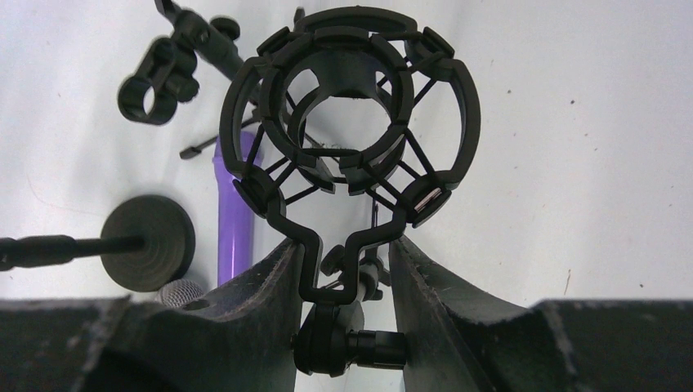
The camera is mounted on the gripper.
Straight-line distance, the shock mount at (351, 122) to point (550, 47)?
22.4 centimetres
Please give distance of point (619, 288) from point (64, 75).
67.2 centimetres
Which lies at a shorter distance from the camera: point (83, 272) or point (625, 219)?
Point (625, 219)
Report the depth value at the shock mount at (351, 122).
38.6 centimetres
